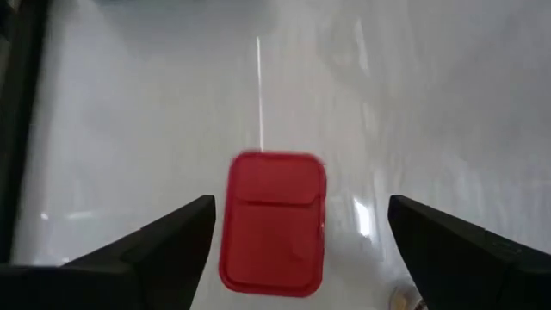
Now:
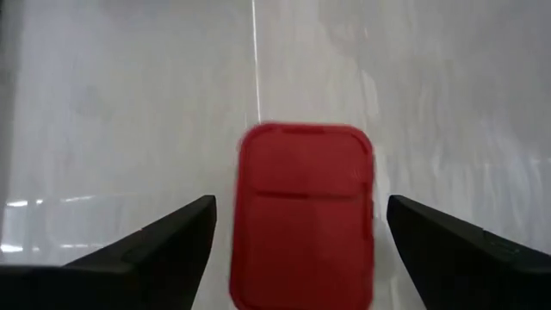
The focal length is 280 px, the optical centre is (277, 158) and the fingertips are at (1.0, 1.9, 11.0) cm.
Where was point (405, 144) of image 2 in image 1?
[367, 167]
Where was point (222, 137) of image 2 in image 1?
[219, 160]
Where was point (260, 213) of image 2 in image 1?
[243, 217]
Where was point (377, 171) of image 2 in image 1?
[332, 187]
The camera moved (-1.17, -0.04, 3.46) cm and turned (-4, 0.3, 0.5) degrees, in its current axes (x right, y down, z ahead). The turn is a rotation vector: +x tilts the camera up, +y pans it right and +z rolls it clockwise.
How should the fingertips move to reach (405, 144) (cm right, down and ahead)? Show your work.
Same point in image 1: (367, 167)
Lens distortion: small
Corrected for the turn = (367, 167) rotated by (4, -0.3, -0.5) degrees = (365, 147)
Parallax in x = 365 - 405 = -40 px
Pixels from centre = 365 - 277 = 88 px
Depth = (focal length × move right - pixels from centre × move ahead) / parallax = (280 × (-1.17) - 88 × 3.46) / (-40) = (-327.6 - 304.48) / (-40) = -632.08 / (-40) = 15.8 cm
Right of the camera = (x - centre x) × depth / focal length = (405 - 277) × 15.8 / 280 = 7.2 cm
Down from the camera = (y - centre y) × depth / focal length = (144 - 158) × 15.8 / 280 = -0.8 cm
Offset = (right, down, depth) - fingertips = (7.2, -0.8, 15.8) - (1.0, 1.9, 11.0) = (6.2, -2.7, 4.8) cm
Between the fingers? no
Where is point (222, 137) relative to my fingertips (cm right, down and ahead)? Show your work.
Same point in image 1: (219, 160)
Lens distortion: small
Corrected for the turn = (219, 160) rotated by (4, -0.3, -0.5) degrees = (217, 141)
Parallax in x = 217 - 222 = -5 px, too small to triangulate
Estimated depth ≈ 17.1 cm
Right of the camera = (x - centre x) × depth / focal length = (222 - 277) × 17.1 / 280 = -3.4 cm
Down from the camera = (y - centre y) × depth / focal length = (137 - 158) × 17.1 / 280 = -1.3 cm
Offset = (right, down, depth) - fingertips = (-3.4, -1.3, 17.1) - (1.0, 1.9, 11.0) = (-4.4, -3.2, 6.1) cm
Between the fingers? no
